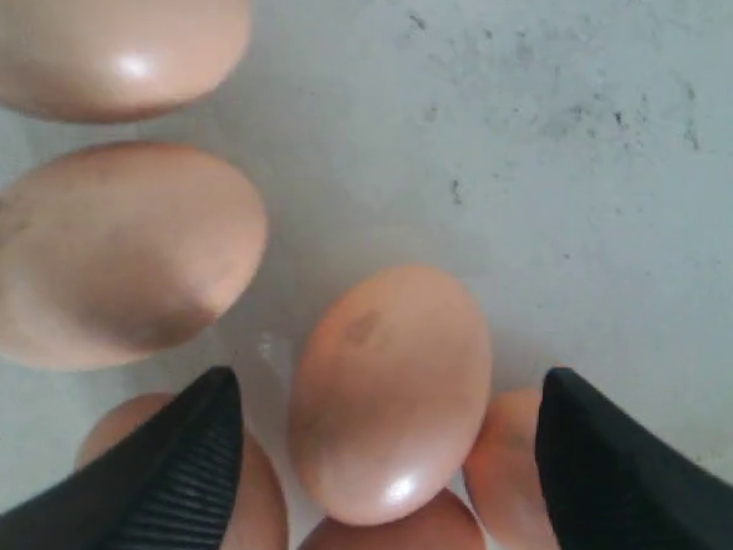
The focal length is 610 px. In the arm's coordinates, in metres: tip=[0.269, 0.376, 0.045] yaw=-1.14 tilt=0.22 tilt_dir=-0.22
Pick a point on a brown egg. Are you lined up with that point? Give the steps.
Brown egg: at (392, 380)
Where the gripper would land: (389, 411)
Error right in the image ≈ 0.001 m
Error up in the image ≈ 0.006 m
Image right, in the arm's axes = (cos(yaw), sin(yaw)) = (cos(-1.14), sin(-1.14)) = (0.418, -0.909)
Image up, in the arm's axes = (-sin(yaw), cos(yaw)) = (0.909, 0.418)
Move = error right × image right + error up × image up = 0.001 × (0.418, -0.909) + 0.006 × (0.909, 0.418) = (0.006, 0.002) m
Goal = tip + move = (0.269, 0.376) + (0.006, 0.002) = (0.275, 0.378) m
Distance to move = √(0.006² + 0.002²) = 0.006 m
Lined up (within 0.02 m)? 0.006 < 0.02, so yes
